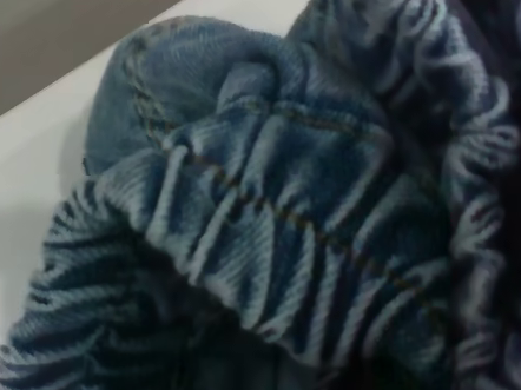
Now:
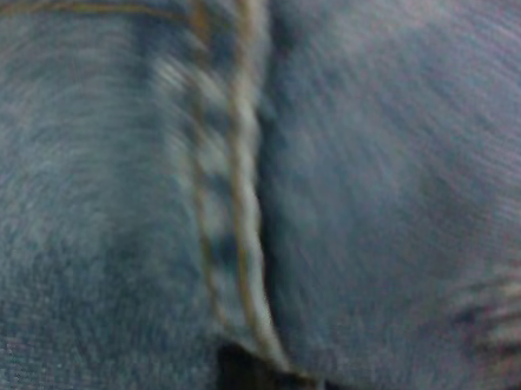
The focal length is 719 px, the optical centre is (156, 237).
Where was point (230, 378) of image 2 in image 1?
on the gripper
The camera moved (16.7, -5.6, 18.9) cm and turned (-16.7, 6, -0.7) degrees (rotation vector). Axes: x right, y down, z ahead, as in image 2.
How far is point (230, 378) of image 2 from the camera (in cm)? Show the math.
Match in image 1: it moves with the camera, so can't triangulate
Depth by eye ~ 11.1 cm
